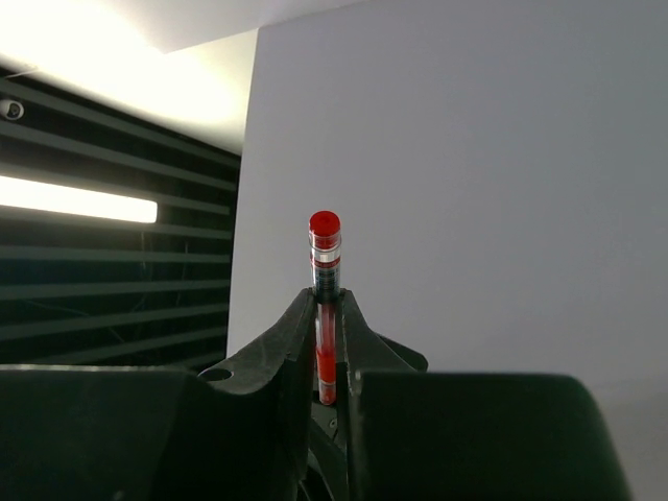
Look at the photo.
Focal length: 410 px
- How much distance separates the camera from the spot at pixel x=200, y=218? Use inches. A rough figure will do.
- 106 inches
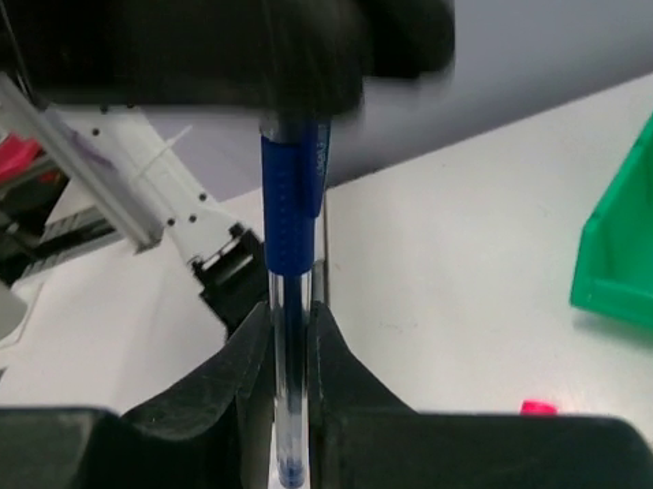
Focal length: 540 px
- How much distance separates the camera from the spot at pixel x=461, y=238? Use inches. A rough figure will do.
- 23 inches
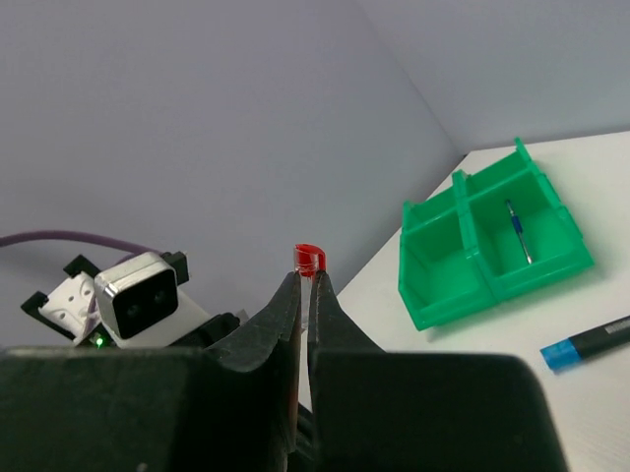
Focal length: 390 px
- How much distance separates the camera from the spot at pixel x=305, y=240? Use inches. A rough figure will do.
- 34 inches
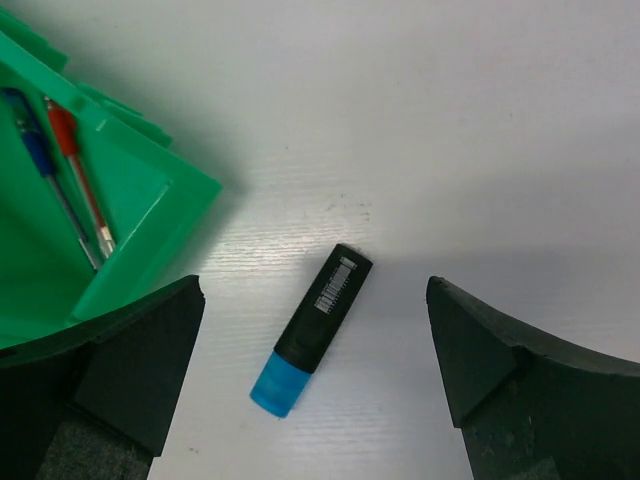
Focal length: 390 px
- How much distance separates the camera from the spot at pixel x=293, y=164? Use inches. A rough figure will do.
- 9 inches
